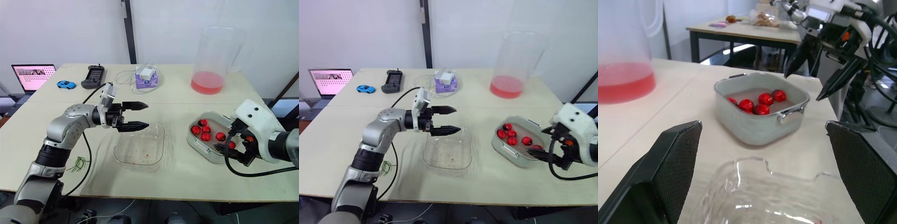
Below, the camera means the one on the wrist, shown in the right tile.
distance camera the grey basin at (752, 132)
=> I'd estimate 30.2 centimetres.
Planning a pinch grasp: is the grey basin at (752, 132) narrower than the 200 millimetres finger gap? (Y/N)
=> Y
